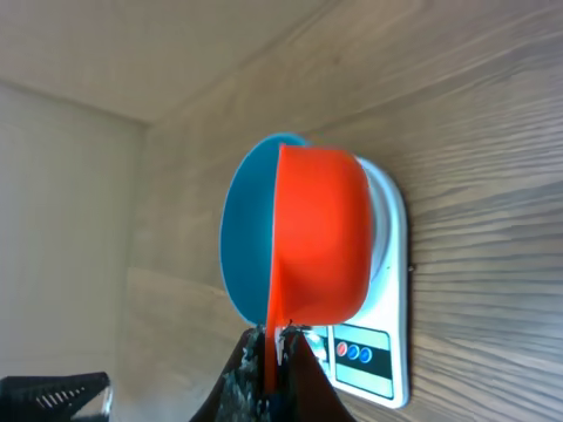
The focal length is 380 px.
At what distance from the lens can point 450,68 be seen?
32.3cm

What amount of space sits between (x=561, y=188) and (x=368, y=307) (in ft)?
0.55

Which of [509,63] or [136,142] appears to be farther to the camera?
[136,142]

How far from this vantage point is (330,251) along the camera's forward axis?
100mm

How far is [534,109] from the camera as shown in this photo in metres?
0.27

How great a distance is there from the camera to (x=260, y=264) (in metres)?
0.40

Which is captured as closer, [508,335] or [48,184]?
[508,335]

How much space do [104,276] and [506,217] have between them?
38.19 inches

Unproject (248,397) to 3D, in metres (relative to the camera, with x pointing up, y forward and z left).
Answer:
(-0.030, 0.061, 0.005)

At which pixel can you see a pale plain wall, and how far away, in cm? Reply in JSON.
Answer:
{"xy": [17, 176], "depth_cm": 87.3}

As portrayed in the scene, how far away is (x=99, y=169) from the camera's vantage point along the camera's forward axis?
38.70 inches

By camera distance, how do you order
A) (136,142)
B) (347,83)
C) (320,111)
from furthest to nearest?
(136,142) → (320,111) → (347,83)

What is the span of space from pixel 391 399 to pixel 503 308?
0.12 meters

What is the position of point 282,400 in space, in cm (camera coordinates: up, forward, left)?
(-3.5, 7.0, 0.0)

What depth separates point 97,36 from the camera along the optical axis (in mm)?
598

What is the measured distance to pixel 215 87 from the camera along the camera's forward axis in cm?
70.7

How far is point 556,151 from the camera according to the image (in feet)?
0.83

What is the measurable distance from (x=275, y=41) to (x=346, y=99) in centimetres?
20.3
